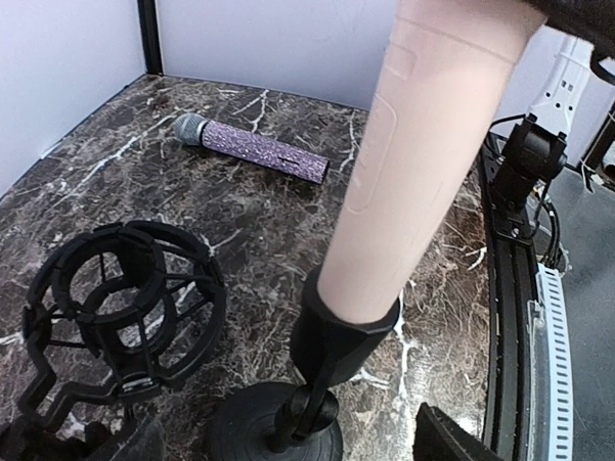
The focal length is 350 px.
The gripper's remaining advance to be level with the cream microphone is 1.4 cm.
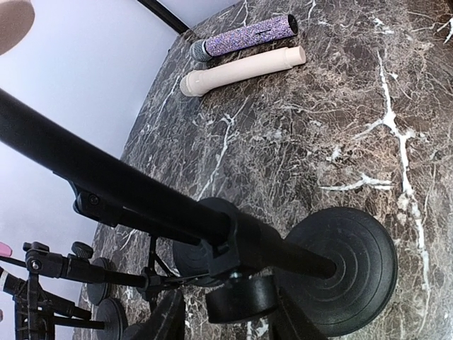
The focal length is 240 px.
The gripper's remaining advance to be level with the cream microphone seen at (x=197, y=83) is 36.1 cm.
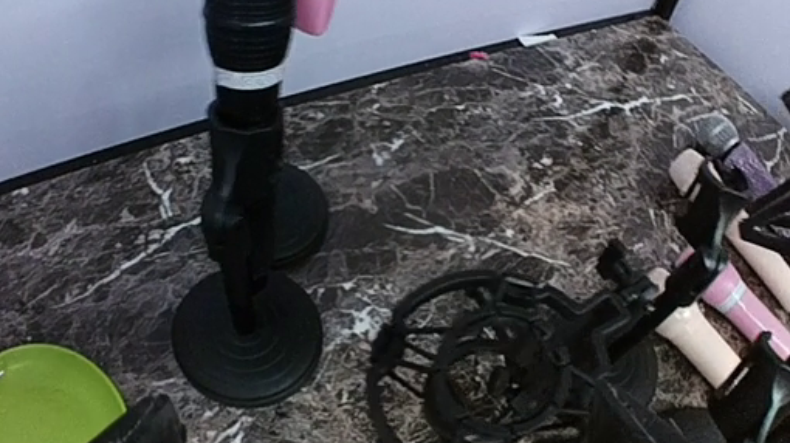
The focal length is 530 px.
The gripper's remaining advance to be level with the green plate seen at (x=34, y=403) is 13.5 cm.
